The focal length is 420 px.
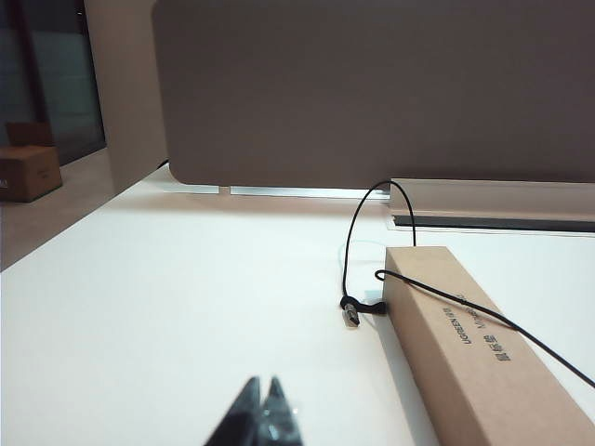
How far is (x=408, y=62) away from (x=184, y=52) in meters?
0.383

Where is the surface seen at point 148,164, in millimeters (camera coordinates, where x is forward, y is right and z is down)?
(2320, -862, -325)

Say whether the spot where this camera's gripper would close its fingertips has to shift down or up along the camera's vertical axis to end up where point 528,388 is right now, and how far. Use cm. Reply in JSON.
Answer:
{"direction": "down", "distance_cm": 6.4}

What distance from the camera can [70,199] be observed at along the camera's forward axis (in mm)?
3090

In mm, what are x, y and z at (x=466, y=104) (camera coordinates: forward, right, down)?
(728, 276, -206)

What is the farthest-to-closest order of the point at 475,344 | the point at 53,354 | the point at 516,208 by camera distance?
the point at 516,208
the point at 53,354
the point at 475,344

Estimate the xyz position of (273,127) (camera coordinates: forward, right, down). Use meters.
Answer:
(0.777, -0.058, -0.178)

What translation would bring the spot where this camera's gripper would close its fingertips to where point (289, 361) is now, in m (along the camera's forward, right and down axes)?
(0.291, -0.005, 0.088)

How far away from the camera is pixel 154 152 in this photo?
228.2 cm

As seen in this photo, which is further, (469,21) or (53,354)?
(469,21)

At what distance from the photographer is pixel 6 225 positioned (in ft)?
8.627

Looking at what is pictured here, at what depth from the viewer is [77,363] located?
1.258ft

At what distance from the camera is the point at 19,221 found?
8.845ft

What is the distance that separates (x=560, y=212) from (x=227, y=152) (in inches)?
24.23

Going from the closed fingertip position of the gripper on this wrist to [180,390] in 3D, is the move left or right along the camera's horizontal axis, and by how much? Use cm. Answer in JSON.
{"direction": "left", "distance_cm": 9.5}

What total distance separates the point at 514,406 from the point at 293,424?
0.514ft

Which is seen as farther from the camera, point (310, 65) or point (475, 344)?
point (310, 65)

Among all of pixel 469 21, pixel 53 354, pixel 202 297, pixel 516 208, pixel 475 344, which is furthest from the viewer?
pixel 516 208

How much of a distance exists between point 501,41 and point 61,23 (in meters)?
4.030

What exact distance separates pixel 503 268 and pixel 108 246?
1.812 ft

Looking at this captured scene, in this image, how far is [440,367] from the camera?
11.85 inches

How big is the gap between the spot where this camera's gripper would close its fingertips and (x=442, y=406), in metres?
0.245

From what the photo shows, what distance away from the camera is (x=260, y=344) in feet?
1.342

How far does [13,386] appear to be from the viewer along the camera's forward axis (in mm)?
356

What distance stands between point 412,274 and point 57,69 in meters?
4.158

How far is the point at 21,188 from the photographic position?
3.056 m

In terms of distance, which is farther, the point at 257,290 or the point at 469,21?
the point at 469,21
